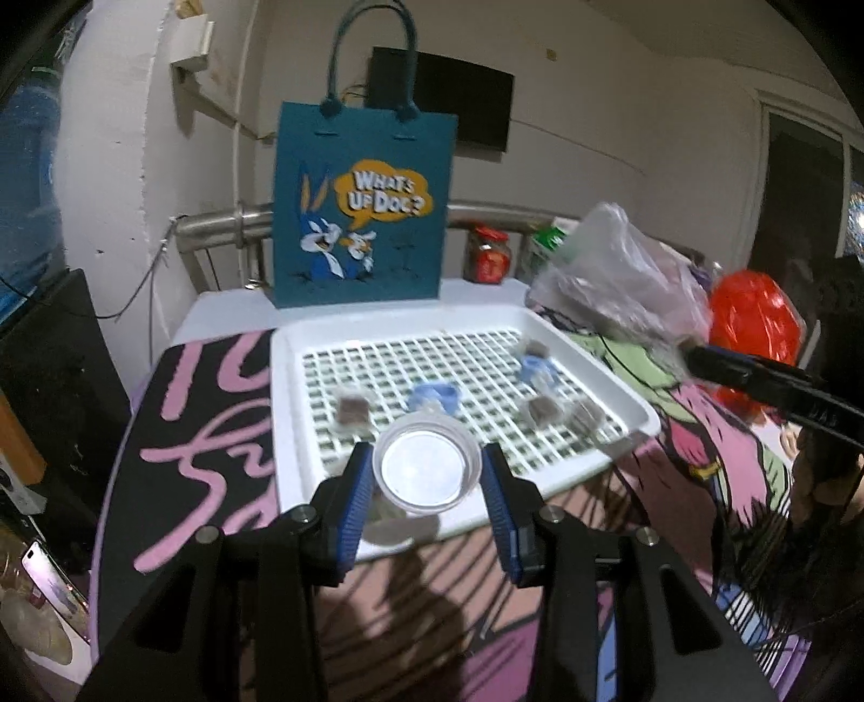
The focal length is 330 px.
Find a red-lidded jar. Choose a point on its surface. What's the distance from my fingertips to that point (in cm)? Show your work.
Where the fingertips would meet: at (427, 451), depth ≈ 13.1 cm
Red-lidded jar: at (487, 257), depth ≈ 57.6 cm
Ahead = object depth - fingertip depth = 57.6 - 13.1 = 44.5 cm
Right of the fingertips ≈ 10.8 cm
Down from the fingertips ≈ -23.1 cm
Distance = √(ahead² + right² + down²) = √(44.5² + 10.8² + (-23.1)²) = 51.3 cm
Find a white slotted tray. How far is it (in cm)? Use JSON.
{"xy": [385, 352], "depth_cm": 34.4}
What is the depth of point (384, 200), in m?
0.436
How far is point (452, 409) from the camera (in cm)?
26.4
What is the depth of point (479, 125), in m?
1.338
